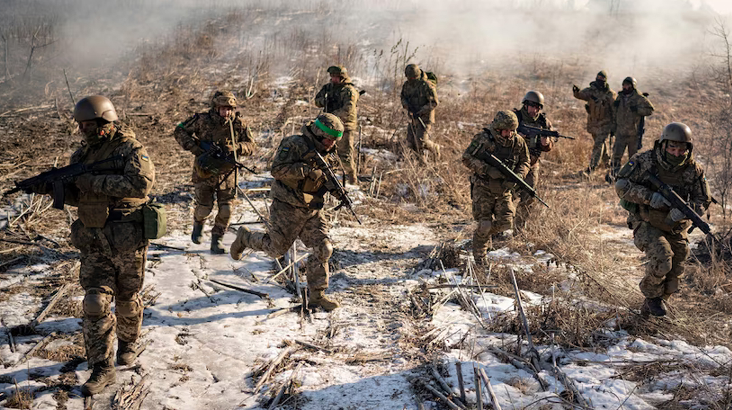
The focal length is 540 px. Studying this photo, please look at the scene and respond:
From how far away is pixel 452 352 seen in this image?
409 cm

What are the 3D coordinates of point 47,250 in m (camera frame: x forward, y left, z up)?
(5.42, 3.19, -0.45)

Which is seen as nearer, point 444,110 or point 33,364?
point 33,364

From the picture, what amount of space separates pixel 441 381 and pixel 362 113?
897 cm

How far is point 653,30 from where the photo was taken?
22953mm

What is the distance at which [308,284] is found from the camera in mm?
4762

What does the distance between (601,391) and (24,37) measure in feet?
51.7

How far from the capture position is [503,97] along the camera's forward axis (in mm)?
14531

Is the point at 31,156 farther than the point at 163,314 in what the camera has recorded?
Yes

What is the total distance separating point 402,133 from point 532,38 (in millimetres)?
13892

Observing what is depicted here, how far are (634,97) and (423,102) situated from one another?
153 inches

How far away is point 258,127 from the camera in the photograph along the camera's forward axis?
35.3ft

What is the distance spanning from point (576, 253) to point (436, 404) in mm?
3320

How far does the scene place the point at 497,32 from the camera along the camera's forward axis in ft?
72.4

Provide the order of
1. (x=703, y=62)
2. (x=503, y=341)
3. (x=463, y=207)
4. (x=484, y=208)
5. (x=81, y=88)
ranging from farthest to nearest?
(x=703, y=62) → (x=81, y=88) → (x=463, y=207) → (x=484, y=208) → (x=503, y=341)

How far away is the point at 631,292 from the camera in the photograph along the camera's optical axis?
5.16 metres

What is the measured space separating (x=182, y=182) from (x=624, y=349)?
6269 millimetres

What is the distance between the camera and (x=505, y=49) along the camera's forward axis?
20.3 metres

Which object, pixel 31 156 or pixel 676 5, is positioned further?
pixel 676 5

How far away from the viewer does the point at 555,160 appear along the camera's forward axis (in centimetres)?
1084

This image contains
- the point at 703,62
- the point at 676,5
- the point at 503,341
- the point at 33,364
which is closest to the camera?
the point at 33,364

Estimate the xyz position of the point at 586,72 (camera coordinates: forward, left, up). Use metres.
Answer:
(17.72, -7.21, 4.34)

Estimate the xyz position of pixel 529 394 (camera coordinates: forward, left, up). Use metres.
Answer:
(3.53, -1.07, -1.23)
